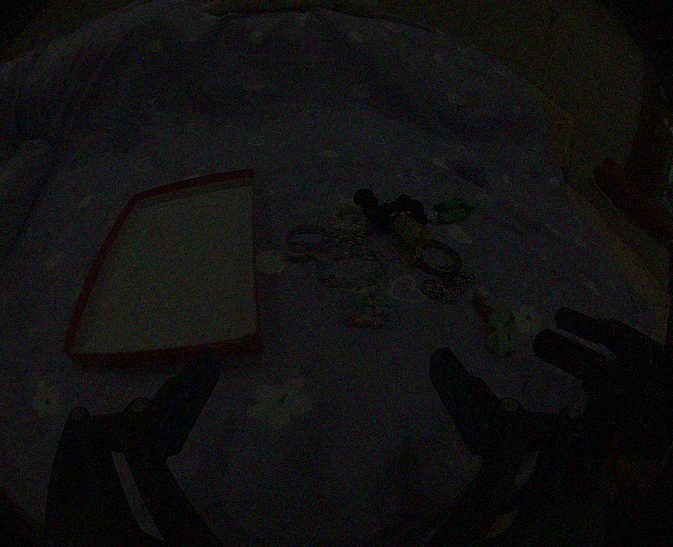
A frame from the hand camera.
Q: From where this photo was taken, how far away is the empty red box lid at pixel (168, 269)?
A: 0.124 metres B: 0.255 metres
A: B
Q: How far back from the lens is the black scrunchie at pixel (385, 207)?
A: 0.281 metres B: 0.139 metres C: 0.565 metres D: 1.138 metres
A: A
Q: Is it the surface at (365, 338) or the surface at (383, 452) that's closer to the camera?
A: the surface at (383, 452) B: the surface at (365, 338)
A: A
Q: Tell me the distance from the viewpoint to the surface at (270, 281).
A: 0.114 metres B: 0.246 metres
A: B
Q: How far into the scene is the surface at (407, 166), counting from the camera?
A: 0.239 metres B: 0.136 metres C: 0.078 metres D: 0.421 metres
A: D
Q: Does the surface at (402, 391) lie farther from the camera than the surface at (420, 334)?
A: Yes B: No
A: B
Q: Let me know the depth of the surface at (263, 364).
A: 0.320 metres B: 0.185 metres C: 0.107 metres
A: B
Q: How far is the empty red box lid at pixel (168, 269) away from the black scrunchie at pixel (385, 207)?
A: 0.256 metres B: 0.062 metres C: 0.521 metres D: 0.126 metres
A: A
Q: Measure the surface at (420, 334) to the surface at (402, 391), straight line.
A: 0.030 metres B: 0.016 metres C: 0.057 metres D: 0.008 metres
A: C
